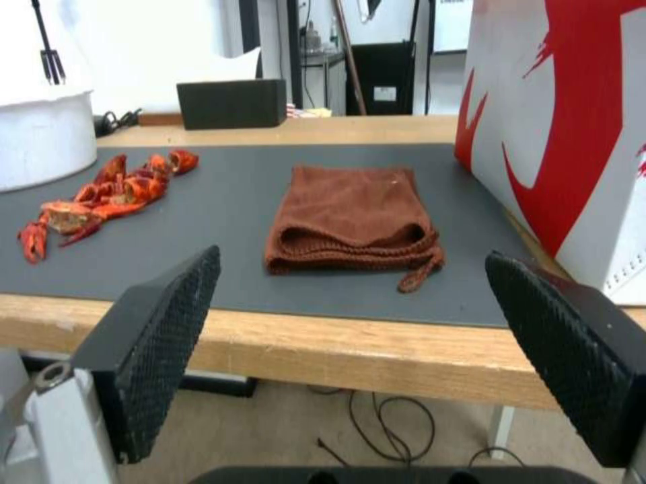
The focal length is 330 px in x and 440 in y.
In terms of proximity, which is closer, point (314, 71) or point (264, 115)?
point (264, 115)

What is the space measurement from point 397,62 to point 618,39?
7.924ft

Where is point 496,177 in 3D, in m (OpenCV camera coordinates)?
(0.176, -0.050, 0.330)

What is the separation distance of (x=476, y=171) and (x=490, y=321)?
0.763ft

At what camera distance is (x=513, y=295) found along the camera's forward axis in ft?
0.35

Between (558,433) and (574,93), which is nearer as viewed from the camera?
(574,93)

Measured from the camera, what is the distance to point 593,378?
76 mm

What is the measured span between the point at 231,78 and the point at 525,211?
70.3 centimetres

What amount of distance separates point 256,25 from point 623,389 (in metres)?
1.01

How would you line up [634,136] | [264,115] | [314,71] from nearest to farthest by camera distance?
[634,136] < [264,115] < [314,71]

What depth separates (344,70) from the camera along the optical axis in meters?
2.41

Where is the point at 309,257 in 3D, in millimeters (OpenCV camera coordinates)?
(-10, 7, 240)

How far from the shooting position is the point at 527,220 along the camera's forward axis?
0.28 meters

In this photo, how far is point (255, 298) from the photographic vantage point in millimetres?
221

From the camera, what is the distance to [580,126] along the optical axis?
0.697 ft

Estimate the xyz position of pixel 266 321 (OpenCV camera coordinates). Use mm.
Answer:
(-36, 36, 203)

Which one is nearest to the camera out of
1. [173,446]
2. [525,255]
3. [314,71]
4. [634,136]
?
[634,136]

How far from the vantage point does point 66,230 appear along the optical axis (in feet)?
1.05

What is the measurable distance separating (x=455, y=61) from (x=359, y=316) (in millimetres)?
2540

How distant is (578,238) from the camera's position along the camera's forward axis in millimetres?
219

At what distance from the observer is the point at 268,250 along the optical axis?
0.25 m

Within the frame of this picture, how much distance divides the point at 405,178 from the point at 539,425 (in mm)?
997

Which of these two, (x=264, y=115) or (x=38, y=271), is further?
(x=264, y=115)
